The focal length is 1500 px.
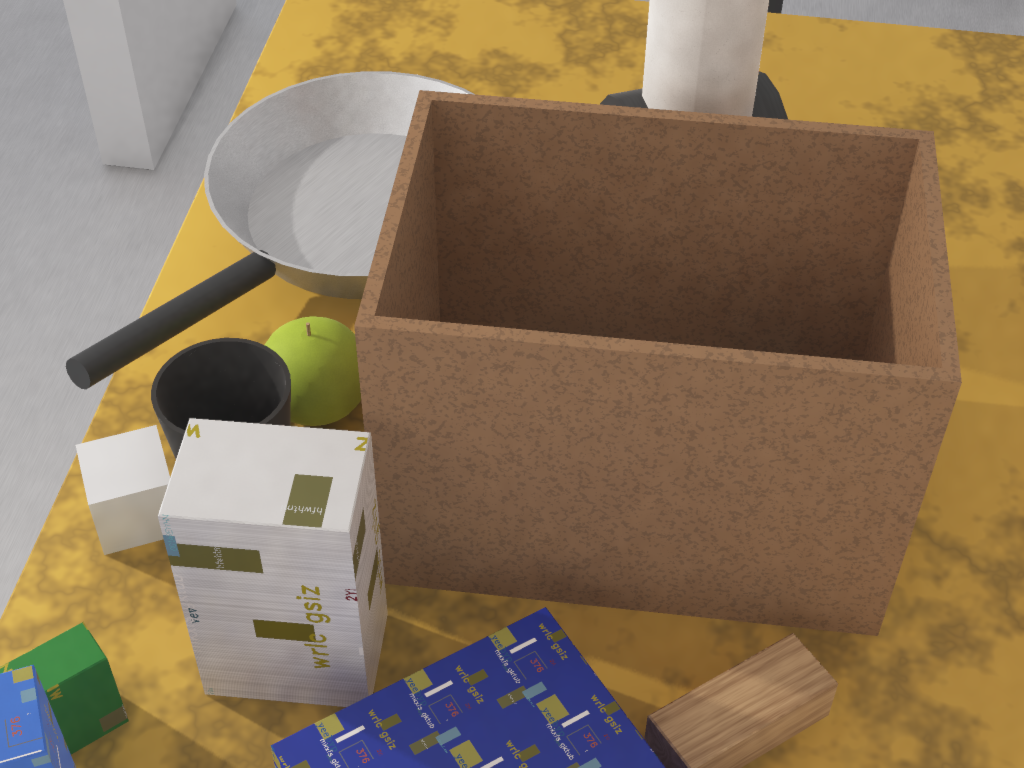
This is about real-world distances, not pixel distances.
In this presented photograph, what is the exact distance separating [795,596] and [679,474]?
125 millimetres

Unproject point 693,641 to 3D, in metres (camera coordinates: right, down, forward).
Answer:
(0.107, 0.152, 0.888)

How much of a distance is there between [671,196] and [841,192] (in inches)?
3.98

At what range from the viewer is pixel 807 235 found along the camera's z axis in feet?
3.030

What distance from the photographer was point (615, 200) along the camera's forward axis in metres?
0.922

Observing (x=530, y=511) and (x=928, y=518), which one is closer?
(x=530, y=511)

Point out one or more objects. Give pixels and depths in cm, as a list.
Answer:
- box [278,560]: 75.7 cm
- block [743,710]: 81.7 cm

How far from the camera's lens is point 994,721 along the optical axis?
0.853 metres

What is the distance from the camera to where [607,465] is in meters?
0.809

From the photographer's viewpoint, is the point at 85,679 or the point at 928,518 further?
the point at 928,518

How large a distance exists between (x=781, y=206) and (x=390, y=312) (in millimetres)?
259

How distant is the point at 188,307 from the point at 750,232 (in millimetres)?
371

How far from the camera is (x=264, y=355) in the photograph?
0.904 meters

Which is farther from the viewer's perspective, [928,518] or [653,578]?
[928,518]

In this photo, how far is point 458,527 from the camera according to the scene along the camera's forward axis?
0.865 metres

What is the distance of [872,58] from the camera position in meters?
1.294

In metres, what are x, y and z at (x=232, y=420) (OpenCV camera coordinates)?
(-0.176, 0.023, 0.945)

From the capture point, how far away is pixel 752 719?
0.813 m
